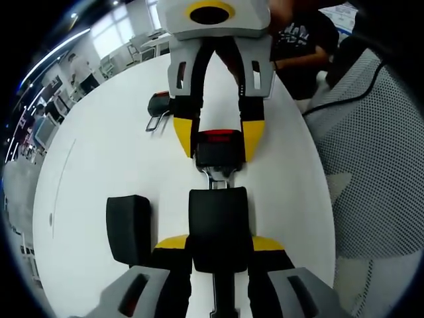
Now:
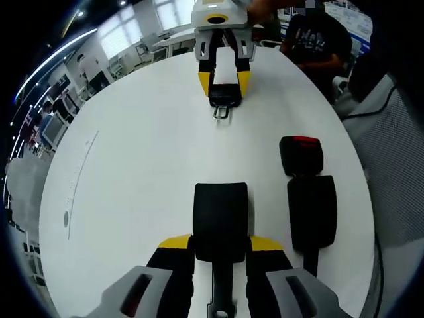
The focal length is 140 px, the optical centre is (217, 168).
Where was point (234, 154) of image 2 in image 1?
[158, 159]
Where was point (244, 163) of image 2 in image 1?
[163, 169]
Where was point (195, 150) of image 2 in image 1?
[130, 155]
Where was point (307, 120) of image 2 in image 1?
hidden
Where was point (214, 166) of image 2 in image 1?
[139, 171]
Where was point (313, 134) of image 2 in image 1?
hidden
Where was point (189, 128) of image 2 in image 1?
[130, 134]
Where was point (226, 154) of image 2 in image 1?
[151, 159]
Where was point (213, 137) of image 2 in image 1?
[145, 142]
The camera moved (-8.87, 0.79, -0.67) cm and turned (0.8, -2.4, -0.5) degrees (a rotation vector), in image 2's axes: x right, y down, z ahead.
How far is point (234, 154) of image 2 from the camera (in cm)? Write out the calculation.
In image 1: (158, 159)
Lens distortion: too large to triangulate
Depth by eye: about 17.3 cm
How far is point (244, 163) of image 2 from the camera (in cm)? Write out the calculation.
In image 1: (163, 169)
Lens distortion: small
Corrected for the turn = (163, 169) rotated by (-0.8, 2.4, 0.5) degrees = (170, 170)
Disparity in x = 170 - 244 = -74 px
Pixels from centre = 170 - 217 = -47 px
Depth = (focal length * move right - pixels from centre * move ahead) / disparity = (140 * (-8.87) - (-47) * (-0.67)) / (-74) = (-1241.8 - 31.49) / (-74) = -1273.29 / (-74) = 17.2 cm
